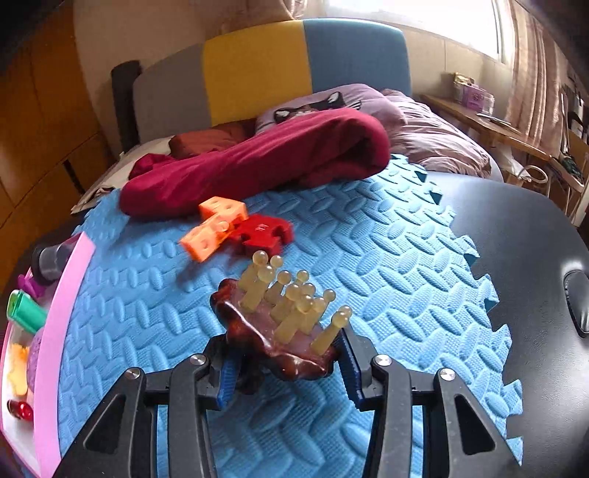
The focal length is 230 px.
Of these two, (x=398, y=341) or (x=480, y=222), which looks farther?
(x=480, y=222)

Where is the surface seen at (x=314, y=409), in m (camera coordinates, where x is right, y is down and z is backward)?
(0.013, 0.081, -0.099)

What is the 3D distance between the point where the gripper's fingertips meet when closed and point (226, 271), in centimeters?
6.7

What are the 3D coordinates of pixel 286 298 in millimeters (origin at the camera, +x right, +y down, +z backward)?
(-1, 17, -91)

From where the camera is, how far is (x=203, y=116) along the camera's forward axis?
0.689m

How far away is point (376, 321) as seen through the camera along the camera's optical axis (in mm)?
128

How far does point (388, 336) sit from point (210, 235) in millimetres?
145

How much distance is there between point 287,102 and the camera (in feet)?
1.963

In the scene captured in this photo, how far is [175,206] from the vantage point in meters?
0.213

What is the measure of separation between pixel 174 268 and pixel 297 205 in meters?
0.127

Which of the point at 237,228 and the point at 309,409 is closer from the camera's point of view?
the point at 309,409

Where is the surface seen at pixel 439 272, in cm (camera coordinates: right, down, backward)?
(11.5, 1.2, -14.5)

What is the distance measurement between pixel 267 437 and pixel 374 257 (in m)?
0.139

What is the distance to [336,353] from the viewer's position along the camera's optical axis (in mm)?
91

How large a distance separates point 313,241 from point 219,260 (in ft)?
0.252

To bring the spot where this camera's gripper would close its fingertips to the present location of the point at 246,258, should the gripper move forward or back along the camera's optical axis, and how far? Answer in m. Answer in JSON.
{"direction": "forward", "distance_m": 0.044}

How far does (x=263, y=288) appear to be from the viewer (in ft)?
0.296

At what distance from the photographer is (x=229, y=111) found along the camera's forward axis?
67.7cm

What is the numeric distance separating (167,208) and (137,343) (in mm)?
144

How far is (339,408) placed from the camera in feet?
0.319

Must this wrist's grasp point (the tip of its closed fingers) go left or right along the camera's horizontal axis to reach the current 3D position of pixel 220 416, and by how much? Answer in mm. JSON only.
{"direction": "left", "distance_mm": 40}

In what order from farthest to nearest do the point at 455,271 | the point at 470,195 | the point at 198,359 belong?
the point at 470,195, the point at 455,271, the point at 198,359

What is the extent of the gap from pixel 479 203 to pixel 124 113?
1295 millimetres

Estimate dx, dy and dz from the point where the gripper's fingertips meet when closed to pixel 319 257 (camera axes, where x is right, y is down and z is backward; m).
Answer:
(0.021, -0.035, -0.037)

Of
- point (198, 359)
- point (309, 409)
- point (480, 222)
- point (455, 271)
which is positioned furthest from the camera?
point (480, 222)

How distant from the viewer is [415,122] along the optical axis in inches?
14.24

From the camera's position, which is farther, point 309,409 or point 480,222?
point 480,222
